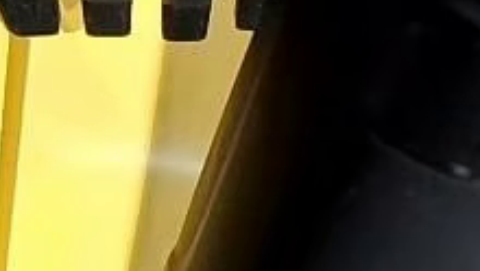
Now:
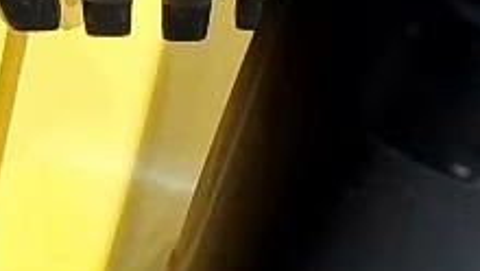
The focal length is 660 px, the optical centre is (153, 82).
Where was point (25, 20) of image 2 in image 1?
[25, 24]
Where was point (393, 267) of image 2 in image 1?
on the gripper
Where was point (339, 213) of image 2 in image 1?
on the gripper
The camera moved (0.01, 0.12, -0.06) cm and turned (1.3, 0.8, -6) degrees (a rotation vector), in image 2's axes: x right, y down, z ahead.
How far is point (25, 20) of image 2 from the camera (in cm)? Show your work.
In image 1: (25, 24)
Lens distortion: small
Without the rotation = (25, 24) rotated by (-1.3, -0.8, 6) degrees = (22, 25)
Parallax in y = 25 - 20 = 5 px, too small to triangulate
Depth by eye ≈ 17.5 cm
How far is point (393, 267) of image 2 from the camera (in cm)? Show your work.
In image 1: it moves with the camera, so can't triangulate
Depth by eye ≈ 6.5 cm
